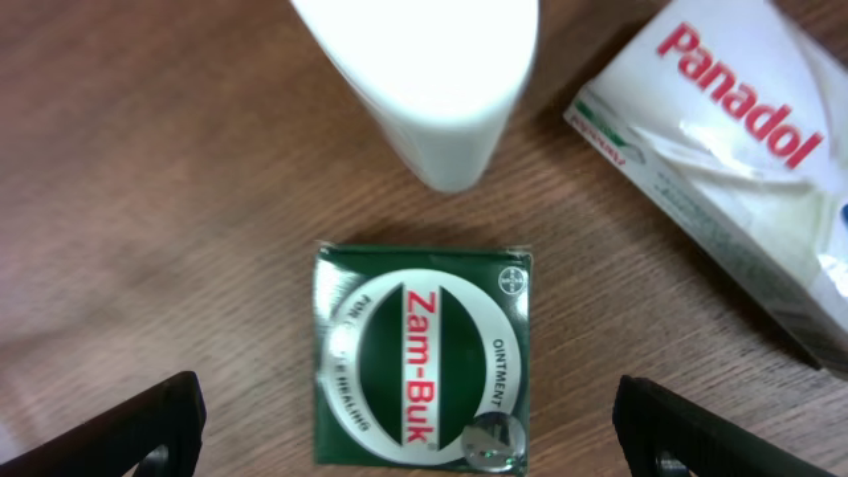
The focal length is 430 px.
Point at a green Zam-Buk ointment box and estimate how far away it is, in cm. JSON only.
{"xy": [422, 325], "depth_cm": 11.8}
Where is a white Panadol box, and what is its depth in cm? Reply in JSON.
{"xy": [710, 111], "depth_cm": 11.3}
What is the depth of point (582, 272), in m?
0.142
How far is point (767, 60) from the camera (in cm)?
11.2
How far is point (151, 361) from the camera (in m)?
0.154
